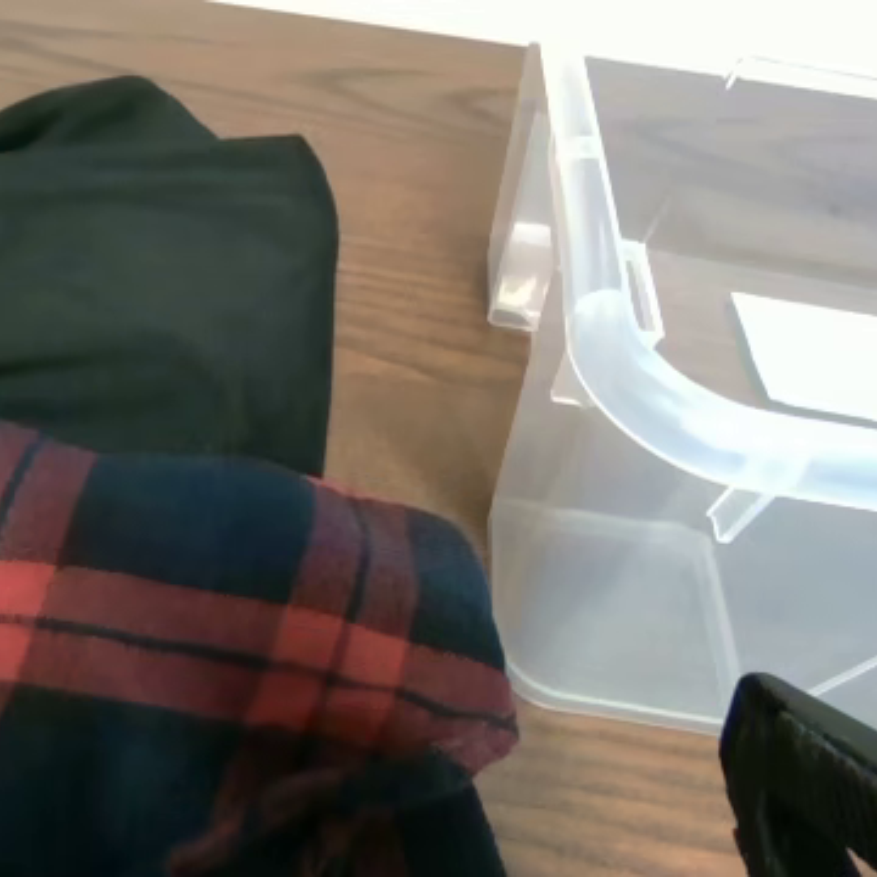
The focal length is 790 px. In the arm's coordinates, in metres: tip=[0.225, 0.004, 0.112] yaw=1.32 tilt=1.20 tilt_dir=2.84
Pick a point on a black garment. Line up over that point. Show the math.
Black garment: at (64, 276)
Where the gripper would land: (277, 874)
Offset right in the image: about -0.077 m
Offset up in the image: about 0.167 m
Image right, in the arm's axes = (cos(yaw), sin(yaw)) = (cos(1.32), sin(1.32)) = (0.248, 0.969)
Image up, in the arm's axes = (-sin(yaw), cos(yaw)) = (-0.969, 0.248)
Move = offset right * image right + offset up * image up = -0.077 * (0.248, 0.969) + 0.167 * (-0.969, 0.248) = (-0.181, -0.033) m
Target = tip + move = (0.225, 0.004) + (-0.181, -0.033) = (0.044, -0.029) m
Length of the move = sqrt((-0.181)^2 + (-0.033)^2) = 0.184 m
Lined up to begin with (within 0.02 m)? 0.184 >= 0.02, so no
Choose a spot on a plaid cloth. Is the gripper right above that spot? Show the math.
Plaid cloth: at (205, 624)
Where the gripper would land: (277, 874)
Offset right in the image: about -0.019 m
Offset up in the image: about 0.047 m
Image right, in the arm's axes = (cos(yaw), sin(yaw)) = (cos(1.32), sin(1.32)) = (0.248, 0.969)
Image up, in the arm's axes = (-sin(yaw), cos(yaw)) = (-0.969, 0.248)
Move = offset right * image right + offset up * image up = -0.019 * (0.248, 0.969) + 0.047 * (-0.969, 0.248) = (-0.050, -0.007) m
Target = tip + move = (0.225, 0.004) + (-0.050, -0.007) = (0.175, -0.003) m
Length of the move = sqrt((-0.050)^2 + (-0.007)^2) = 0.050 m
Lined up (within 0.02 m)? 0.050 >= 0.02, so no
